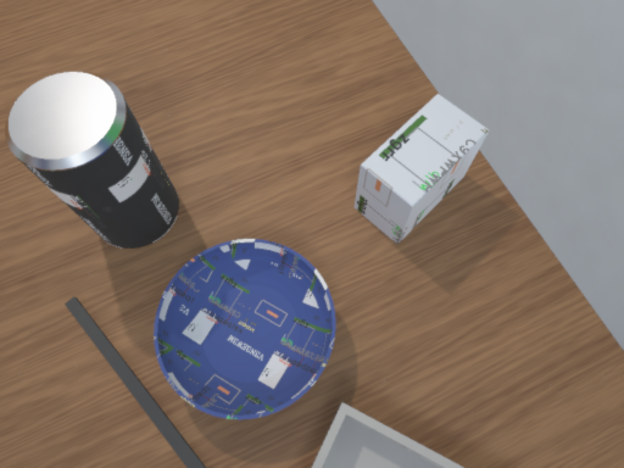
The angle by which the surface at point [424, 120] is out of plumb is 90°.
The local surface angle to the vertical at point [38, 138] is 90°.
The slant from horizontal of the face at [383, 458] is 0°.
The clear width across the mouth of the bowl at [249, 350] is 11.1 centimetres.
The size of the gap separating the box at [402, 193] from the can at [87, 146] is 13.4 centimetres.
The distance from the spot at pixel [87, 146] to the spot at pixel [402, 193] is 18.5 centimetres.
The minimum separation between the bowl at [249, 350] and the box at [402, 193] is 6.4 centimetres.
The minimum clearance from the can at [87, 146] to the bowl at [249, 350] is 4.2 centimetres.
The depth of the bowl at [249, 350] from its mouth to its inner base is 2.9 centimetres.
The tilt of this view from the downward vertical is 23°.
